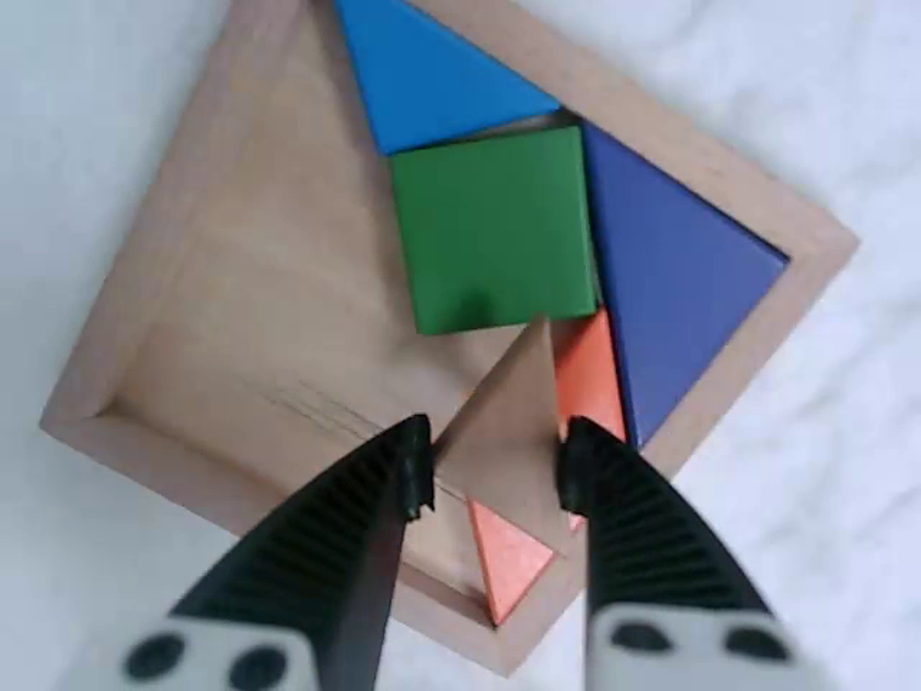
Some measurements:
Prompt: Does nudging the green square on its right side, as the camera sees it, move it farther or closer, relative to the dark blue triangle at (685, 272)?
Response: farther

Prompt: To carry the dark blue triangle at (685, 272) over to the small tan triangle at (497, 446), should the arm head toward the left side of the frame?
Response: yes

